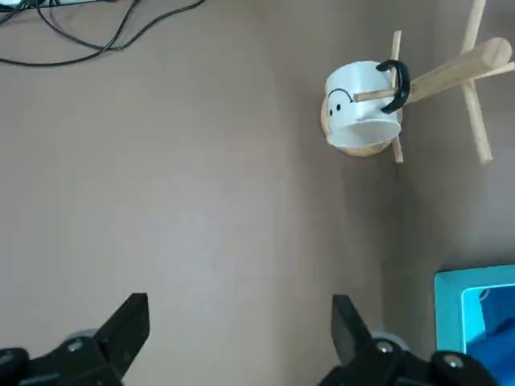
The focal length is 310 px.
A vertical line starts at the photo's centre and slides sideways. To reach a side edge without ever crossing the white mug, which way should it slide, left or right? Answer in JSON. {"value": "left"}
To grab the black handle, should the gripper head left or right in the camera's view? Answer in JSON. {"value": "right"}
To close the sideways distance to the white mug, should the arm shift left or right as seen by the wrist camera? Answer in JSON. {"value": "right"}
